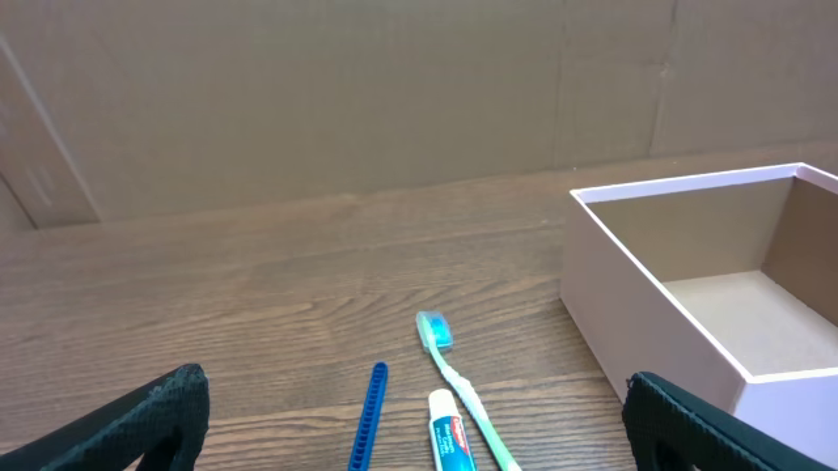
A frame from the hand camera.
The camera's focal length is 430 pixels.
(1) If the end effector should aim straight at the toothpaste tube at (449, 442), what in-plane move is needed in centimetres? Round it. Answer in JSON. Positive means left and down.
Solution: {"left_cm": -2, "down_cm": 14}
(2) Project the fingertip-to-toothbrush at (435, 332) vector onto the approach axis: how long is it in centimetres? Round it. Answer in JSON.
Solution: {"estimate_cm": 19}
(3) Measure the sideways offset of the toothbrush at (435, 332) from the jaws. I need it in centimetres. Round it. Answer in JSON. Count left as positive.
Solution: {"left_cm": -1}
